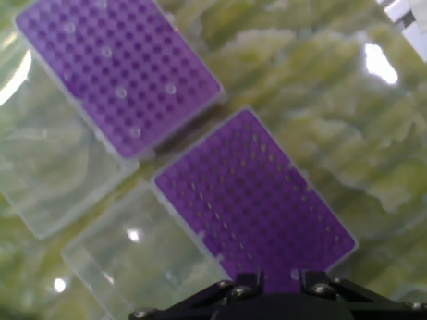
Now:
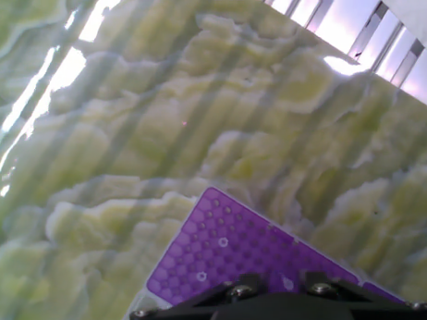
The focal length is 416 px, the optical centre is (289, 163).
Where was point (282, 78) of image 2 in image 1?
out of view
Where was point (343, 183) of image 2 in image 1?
[251, 19]
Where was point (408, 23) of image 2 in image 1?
out of view
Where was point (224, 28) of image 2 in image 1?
out of view
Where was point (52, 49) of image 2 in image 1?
out of view
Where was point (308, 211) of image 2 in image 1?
[208, 33]
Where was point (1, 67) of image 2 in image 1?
out of view
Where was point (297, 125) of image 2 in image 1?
out of view
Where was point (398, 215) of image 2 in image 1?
[292, 68]
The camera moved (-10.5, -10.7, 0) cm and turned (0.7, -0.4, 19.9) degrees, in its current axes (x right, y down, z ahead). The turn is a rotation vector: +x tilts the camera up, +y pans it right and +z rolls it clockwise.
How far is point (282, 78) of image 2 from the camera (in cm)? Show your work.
Same point in image 1: out of view, so can't triangulate
Depth ≈ 32.5 cm
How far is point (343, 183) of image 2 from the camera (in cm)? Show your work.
Same point in image 1: (251, 19)
Lens distortion: small
Without the rotation = (251, 19) rotated by (-0.7, 0.4, -19.9) degrees = (208, 46)
Parallax in y = 46 − 183 = -137 px
Pixels from centre = 46 − 163 = -117 px
Depth = (focal length × move down − pixels from centre × move ahead) / parallax = (416 × (-10.7) − (-117) × 0) / (-137) = (-4451.2 − 0) / (-137) = -4451.2 / (-137) = 32.5 cm
